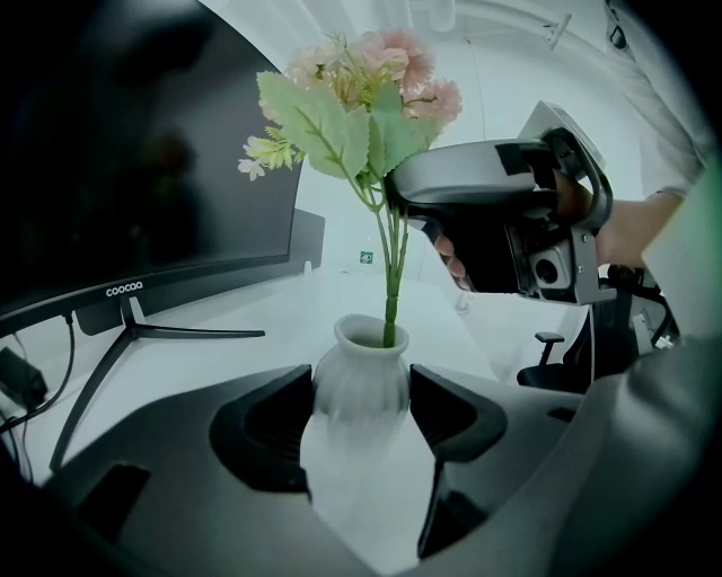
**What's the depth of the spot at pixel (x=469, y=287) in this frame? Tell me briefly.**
Measured from the camera, the spot at pixel (x=469, y=287) is 106 millimeters away.

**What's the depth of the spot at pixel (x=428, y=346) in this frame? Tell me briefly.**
Measured from the camera, the spot at pixel (x=428, y=346) is 309 millimeters away.

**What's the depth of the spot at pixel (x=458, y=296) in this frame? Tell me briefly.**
Measured from the camera, the spot at pixel (x=458, y=296) is 898 millimeters away.

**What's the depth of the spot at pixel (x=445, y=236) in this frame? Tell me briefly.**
Measured from the camera, the spot at pixel (x=445, y=236) is 95 millimeters away.

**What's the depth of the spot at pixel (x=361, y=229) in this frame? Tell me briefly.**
Measured from the camera, the spot at pixel (x=361, y=229) is 964 millimeters away.

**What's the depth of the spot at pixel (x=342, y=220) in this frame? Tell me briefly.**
Measured from the camera, the spot at pixel (x=342, y=220) is 969 millimeters away.

